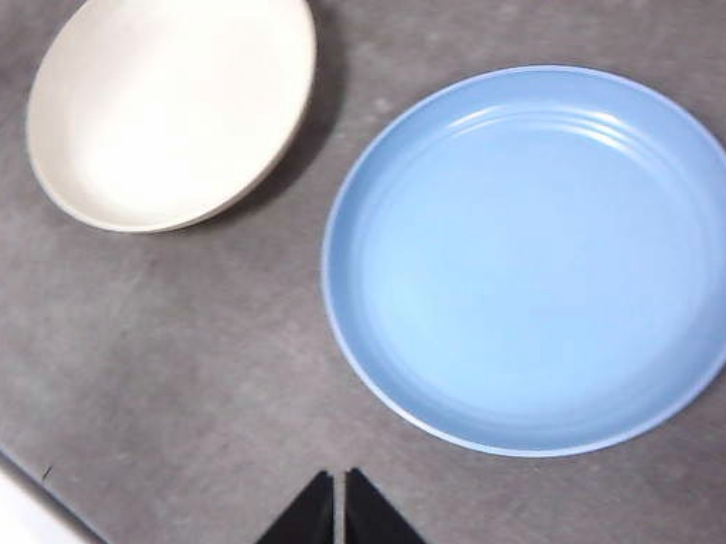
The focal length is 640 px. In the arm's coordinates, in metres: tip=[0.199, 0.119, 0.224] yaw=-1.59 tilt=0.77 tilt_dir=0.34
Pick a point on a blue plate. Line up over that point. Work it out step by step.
Blue plate: at (540, 258)
Where the gripper would land: (471, 537)
Offset right in the image ~ 0.044 m
Offset up in the image ~ 0.135 m
Image right, in the arm's axes = (cos(yaw), sin(yaw)) = (cos(-1.59), sin(-1.59)) = (-0.019, -1.000)
Image up, in the arm's axes = (-sin(yaw), cos(yaw)) = (1.000, -0.019)
Move = offset right * image right + offset up * image up = 0.044 * (-0.019, -1.000) + 0.135 * (1.000, -0.019) = (0.134, -0.047) m
New position = tip + move = (0.199, 0.119) + (0.134, -0.047) = (0.333, 0.072) m
Length of the move = sqrt(0.134**2 + (-0.047)**2) = 0.142 m
Lined up before the move (within 0.02 m)? 0.142 >= 0.02, so no
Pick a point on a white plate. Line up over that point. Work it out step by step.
White plate: at (169, 102)
Where the gripper would land: (471, 537)
Offset right in the image ~ -0.177 m
Offset up in the image ~ 0.274 m
Image right, in the arm's axes = (cos(yaw), sin(yaw)) = (cos(-1.59), sin(-1.59)) = (-0.019, -1.000)
Image up, in the arm's axes = (-sin(yaw), cos(yaw)) = (1.000, -0.019)
Move = offset right * image right + offset up * image up = -0.177 * (-0.019, -1.000) + 0.274 * (1.000, -0.019) = (0.277, 0.172) m
New position = tip + move = (0.199, 0.119) + (0.277, 0.172) = (0.476, 0.291) m
Length of the move = sqrt(0.277**2 + 0.172**2) = 0.326 m
Lined up before the move (within 0.02 m)? 0.326 >= 0.02, so no
